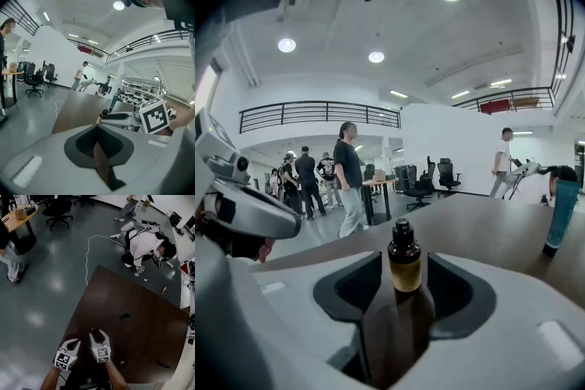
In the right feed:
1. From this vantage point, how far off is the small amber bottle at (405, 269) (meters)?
0.093
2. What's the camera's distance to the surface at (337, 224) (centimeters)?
223.2
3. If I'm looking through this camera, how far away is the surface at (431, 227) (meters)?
0.223
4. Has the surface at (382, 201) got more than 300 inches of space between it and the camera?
no
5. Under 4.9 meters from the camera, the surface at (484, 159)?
yes
